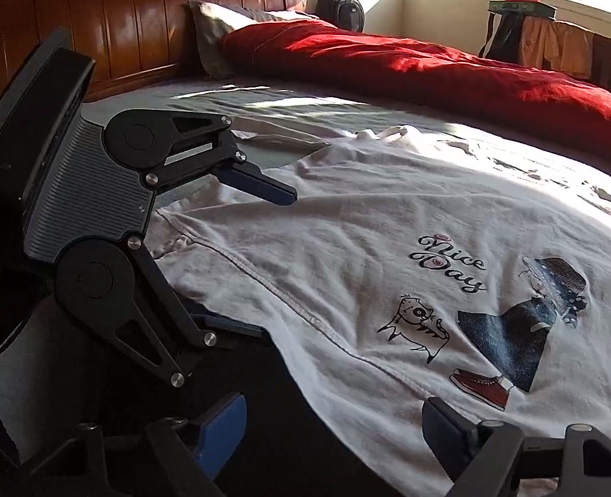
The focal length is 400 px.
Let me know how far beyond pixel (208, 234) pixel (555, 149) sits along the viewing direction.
Taking pixel (208, 234) as the reference, pixel (555, 149) is farther away by 30.4 cm.
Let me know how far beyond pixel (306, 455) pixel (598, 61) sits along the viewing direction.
Taking pixel (306, 455) as the reference, pixel (598, 61) is farther away by 117.6 cm.
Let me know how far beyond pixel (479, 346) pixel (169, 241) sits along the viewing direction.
Taking pixel (479, 346) as the reference, pixel (169, 241) is farther away by 12.5 cm.
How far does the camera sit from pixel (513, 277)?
Pixel (513, 277) has a depth from the camera of 29.7 cm.
